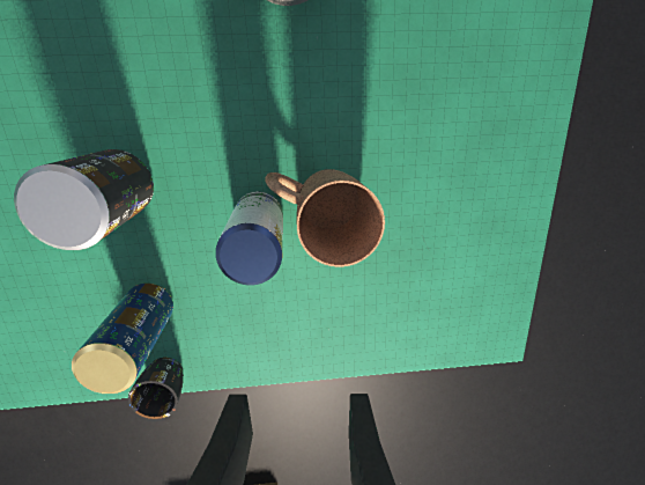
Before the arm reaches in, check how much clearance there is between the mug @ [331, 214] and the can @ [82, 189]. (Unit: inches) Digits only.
4.6
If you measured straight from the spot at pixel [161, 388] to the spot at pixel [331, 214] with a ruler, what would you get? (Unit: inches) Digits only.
12.1
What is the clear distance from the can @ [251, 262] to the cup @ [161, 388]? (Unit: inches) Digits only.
7.3
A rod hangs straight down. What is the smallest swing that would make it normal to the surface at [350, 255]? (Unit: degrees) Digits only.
89
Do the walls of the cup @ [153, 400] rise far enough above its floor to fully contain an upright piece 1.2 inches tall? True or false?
true
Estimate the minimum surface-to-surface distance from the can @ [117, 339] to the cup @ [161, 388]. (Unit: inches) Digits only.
1.7
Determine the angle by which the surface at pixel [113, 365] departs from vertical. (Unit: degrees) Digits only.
90
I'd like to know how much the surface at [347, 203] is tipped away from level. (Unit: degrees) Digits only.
0
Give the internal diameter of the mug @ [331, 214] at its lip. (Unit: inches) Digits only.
2.9
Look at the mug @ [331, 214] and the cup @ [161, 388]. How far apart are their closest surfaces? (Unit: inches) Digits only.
9.2
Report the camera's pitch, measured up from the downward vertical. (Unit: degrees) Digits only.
19
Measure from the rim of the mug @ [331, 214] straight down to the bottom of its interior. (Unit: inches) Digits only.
3.9
